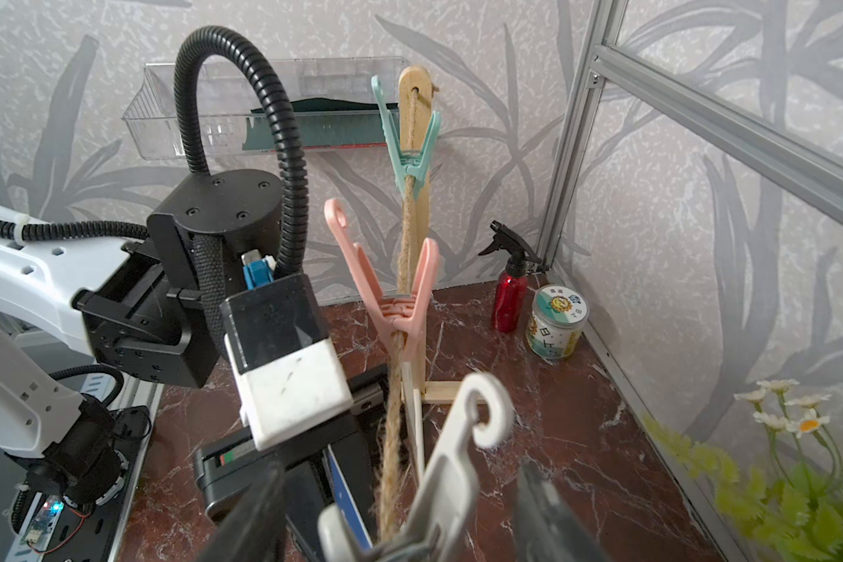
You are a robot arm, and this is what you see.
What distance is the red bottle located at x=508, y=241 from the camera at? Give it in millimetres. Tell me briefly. The distance from the camera to the red bottle located at x=508, y=241 is 631 millimetres.
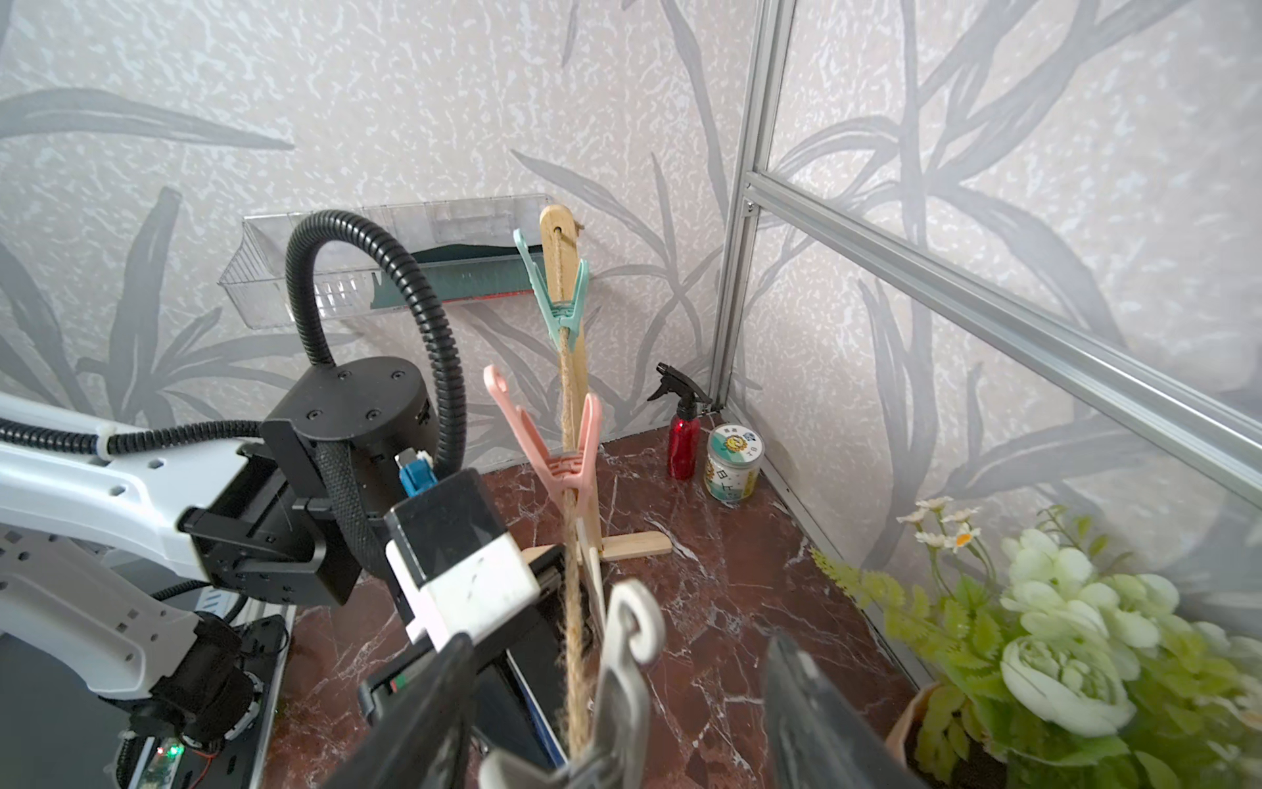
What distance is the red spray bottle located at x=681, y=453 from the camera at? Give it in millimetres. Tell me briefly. The distance from the camera to the red spray bottle located at x=681, y=453 is 707 millimetres.
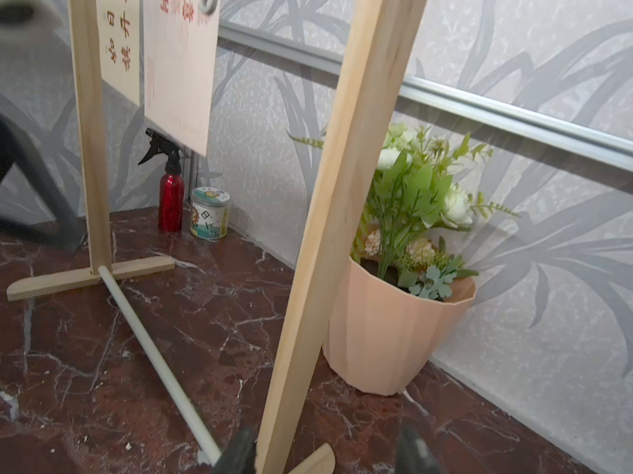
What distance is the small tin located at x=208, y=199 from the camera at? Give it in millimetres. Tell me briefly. The distance from the camera to the small tin located at x=208, y=199 is 684 millimetres.
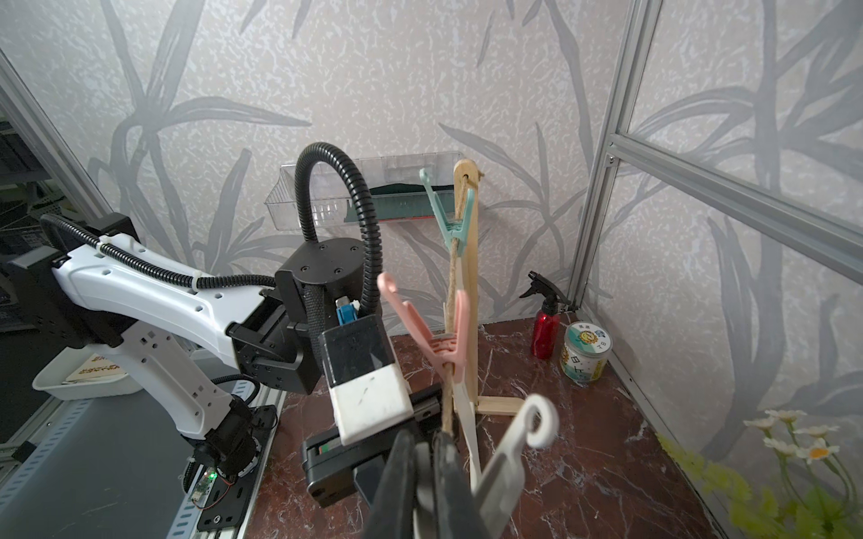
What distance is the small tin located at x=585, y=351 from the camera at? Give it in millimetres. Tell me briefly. The distance from the camera to the small tin located at x=585, y=351 is 583 millimetres.
